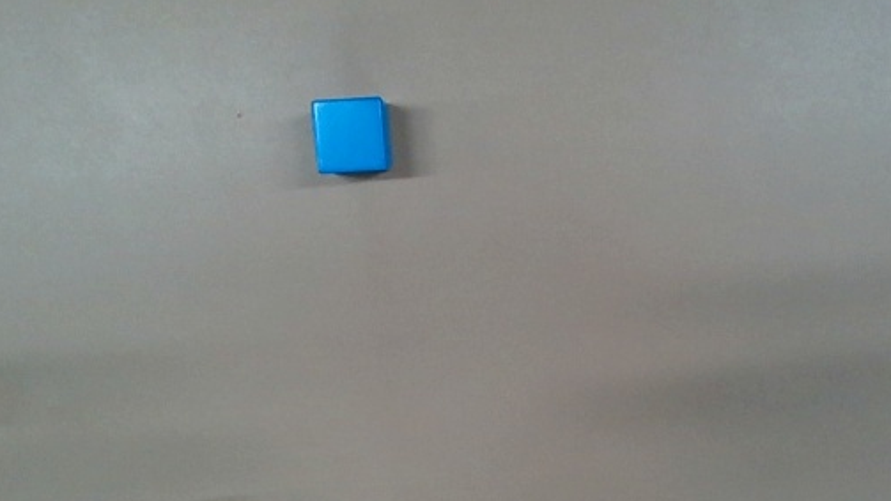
The span of the blue block @ (351, 126) from edge to edge is 5 centimetres.
